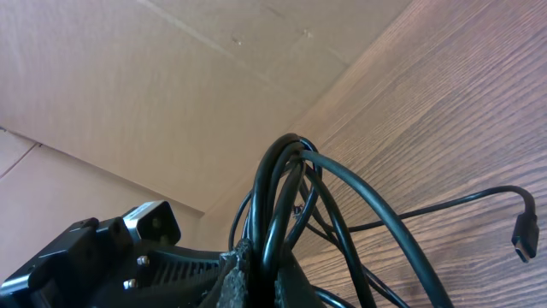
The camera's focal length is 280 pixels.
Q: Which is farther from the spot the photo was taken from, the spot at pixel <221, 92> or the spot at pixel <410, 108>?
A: The spot at pixel <221, 92>.
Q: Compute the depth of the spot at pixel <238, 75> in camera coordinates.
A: 64.7 centimeters.
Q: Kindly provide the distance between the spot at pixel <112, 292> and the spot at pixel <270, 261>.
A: 11.2 centimeters.
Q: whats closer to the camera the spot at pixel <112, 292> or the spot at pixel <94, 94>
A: The spot at pixel <112, 292>.
